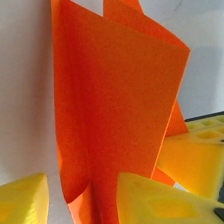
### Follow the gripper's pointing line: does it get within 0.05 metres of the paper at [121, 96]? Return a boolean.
true

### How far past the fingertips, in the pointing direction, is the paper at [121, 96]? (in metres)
About 0.019 metres along the axis.

